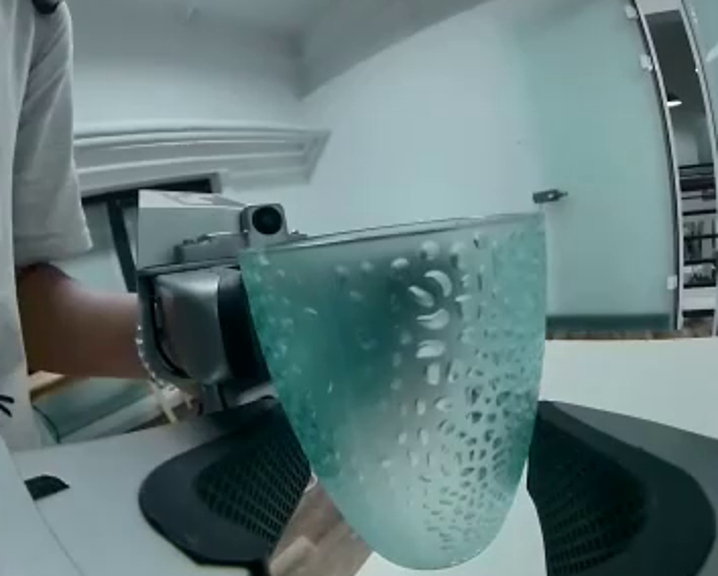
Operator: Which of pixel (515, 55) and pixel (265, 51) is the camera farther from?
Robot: Pixel (265, 51) is deeper.
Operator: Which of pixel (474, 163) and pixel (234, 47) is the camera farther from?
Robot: Pixel (234, 47) is deeper.
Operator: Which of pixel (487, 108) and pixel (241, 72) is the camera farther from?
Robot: Pixel (241, 72) is deeper.
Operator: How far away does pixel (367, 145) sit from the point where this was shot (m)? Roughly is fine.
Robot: Estimated at 2.6 meters.
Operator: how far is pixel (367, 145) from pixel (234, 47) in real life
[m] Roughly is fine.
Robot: It's about 1.7 meters.
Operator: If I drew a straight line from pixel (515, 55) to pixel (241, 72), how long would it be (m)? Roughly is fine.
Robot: 2.5 meters or so.
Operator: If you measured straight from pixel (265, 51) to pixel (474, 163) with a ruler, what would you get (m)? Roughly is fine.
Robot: Roughly 2.5 meters in a straight line.
